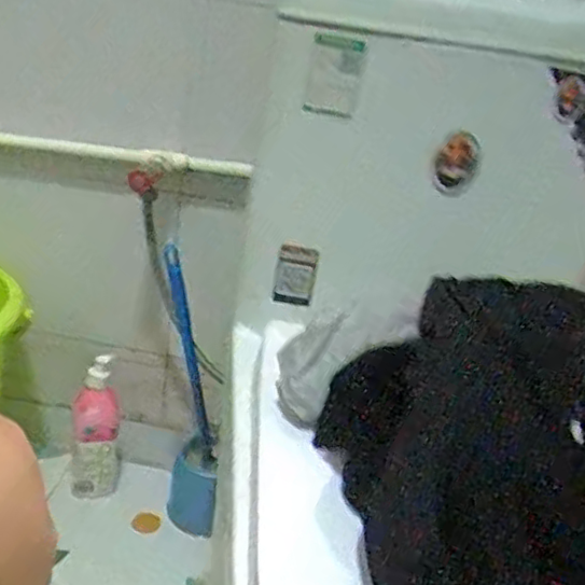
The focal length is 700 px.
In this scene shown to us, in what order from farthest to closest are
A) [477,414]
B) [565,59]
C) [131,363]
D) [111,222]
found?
[131,363] → [111,222] → [565,59] → [477,414]

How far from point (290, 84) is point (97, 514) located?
69.3cm

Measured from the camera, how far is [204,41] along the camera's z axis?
0.78 metres

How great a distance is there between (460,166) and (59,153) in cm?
57.1

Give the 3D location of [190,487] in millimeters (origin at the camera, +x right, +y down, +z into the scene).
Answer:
(-146, 279, 999)

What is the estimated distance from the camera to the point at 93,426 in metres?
0.99

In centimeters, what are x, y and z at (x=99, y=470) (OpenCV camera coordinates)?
(-27.7, 25.5, 100.1)

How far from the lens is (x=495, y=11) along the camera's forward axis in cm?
58.5

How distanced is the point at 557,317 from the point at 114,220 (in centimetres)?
63.9

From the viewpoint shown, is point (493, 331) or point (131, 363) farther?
point (131, 363)

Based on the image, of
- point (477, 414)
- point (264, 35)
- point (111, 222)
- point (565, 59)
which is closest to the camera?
point (477, 414)

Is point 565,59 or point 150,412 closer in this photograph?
point 565,59

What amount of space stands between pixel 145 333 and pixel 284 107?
1.483 feet

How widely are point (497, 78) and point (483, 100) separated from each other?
0.03 meters

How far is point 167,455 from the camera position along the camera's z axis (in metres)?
1.06

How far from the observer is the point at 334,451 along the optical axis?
1.516 ft

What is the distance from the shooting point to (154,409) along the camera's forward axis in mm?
1062

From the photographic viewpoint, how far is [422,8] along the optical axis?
0.59m

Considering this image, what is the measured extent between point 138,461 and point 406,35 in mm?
757

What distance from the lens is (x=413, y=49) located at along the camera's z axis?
23.93 inches

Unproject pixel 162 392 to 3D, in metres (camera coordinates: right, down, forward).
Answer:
(-0.196, 0.150, 1.047)

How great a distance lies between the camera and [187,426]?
1.03 meters

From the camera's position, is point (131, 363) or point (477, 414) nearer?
point (477, 414)
